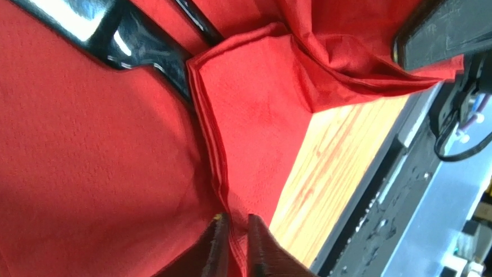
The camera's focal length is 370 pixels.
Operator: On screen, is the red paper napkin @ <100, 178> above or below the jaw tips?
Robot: above
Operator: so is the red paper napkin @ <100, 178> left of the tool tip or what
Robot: yep
